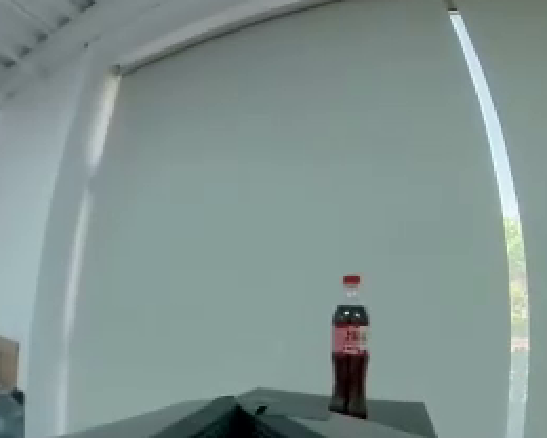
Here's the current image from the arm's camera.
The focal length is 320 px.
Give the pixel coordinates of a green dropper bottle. This photo doesn't show any green dropper bottle.
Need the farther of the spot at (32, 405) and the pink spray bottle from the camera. The camera can't see the pink spray bottle from here.
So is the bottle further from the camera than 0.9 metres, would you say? Nope.
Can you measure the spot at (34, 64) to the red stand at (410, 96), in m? I can't spot any red stand.
